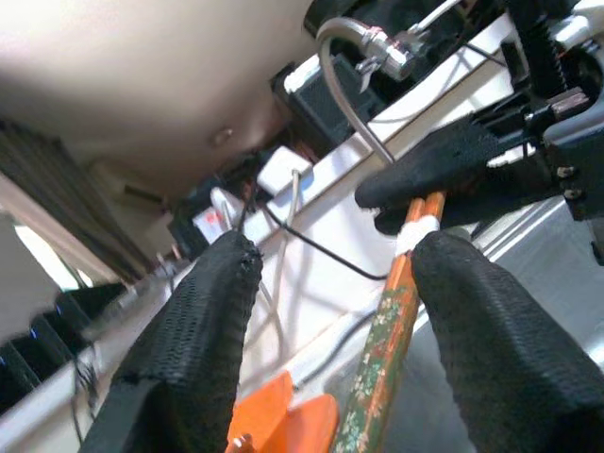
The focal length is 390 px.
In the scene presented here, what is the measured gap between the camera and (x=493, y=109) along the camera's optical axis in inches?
6.54

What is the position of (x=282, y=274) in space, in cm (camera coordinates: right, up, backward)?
(-3.0, -7.5, -58.8)

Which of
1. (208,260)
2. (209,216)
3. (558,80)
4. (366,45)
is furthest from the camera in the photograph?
(209,216)

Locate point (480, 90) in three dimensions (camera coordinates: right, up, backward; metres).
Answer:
(0.283, 0.214, -0.596)

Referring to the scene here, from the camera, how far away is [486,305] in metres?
0.069

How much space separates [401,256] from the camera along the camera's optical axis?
0.129 meters

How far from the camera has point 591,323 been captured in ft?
1.494

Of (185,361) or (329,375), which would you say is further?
(329,375)

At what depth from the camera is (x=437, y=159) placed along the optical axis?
0.160 metres

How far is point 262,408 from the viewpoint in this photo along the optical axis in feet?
1.425

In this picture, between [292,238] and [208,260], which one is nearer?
[208,260]

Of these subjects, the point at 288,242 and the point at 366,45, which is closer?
the point at 366,45

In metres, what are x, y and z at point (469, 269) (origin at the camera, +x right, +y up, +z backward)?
(0.035, -0.009, -0.079)

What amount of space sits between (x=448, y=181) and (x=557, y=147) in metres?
0.039

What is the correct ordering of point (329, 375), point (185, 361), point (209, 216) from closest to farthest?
point (185, 361)
point (329, 375)
point (209, 216)

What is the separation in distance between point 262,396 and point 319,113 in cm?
45.3

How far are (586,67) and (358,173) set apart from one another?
44.9 centimetres

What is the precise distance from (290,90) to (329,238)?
275 millimetres

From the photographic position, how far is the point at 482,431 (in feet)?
0.222

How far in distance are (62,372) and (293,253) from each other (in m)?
0.393

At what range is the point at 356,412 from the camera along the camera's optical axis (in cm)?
9.6

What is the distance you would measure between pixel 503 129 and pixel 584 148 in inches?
1.32

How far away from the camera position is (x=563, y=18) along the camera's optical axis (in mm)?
151
